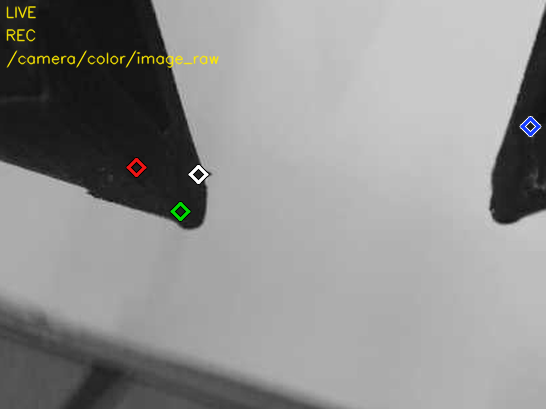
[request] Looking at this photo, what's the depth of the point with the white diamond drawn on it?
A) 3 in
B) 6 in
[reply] B
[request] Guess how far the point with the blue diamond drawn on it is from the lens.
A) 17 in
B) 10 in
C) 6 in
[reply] C
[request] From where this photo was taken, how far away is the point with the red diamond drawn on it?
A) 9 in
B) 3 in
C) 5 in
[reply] C
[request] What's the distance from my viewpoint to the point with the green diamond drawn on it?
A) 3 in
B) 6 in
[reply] B
